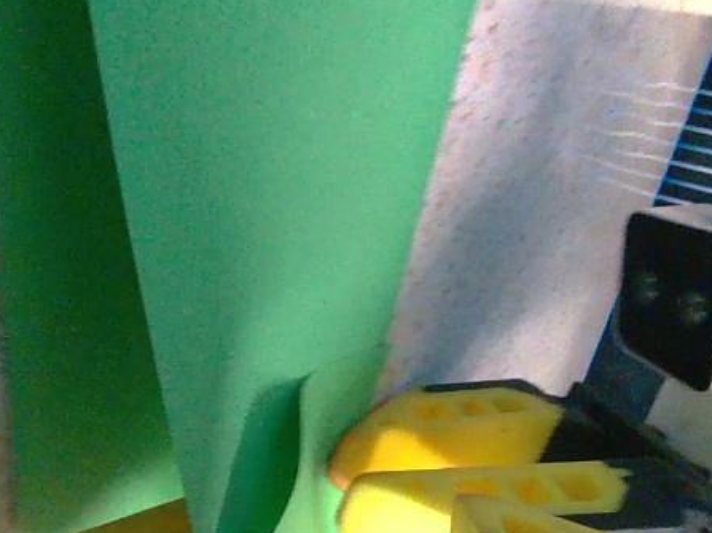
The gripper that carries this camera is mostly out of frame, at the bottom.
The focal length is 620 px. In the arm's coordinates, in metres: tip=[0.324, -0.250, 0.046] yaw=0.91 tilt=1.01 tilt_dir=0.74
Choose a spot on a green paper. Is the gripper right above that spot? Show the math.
Green paper: at (281, 51)
Going straight down, the gripper lands at: (211, 449)
Offset right in the image ≈ 0.029 m
Offset up in the image ≈ 0.059 m
Image right, in the arm's axes = (cos(yaw), sin(yaw)) = (cos(0.91), sin(0.91)) = (0.614, 0.790)
Image up, in the arm's axes = (-sin(yaw), cos(yaw)) = (-0.790, 0.614)
Move = offset right · image right + offset up · image up = 0.029 · (0.614, 0.790) + 0.059 · (-0.790, 0.614) = (-0.029, 0.059) m
Goal = tip + move = (0.324, -0.250) + (-0.029, 0.059) = (0.295, -0.191) m
Length of the move = √((-0.029)² + 0.059²) = 0.066 m
Lined up (within 0.02 m)? 0.066 ≥ 0.02, so no
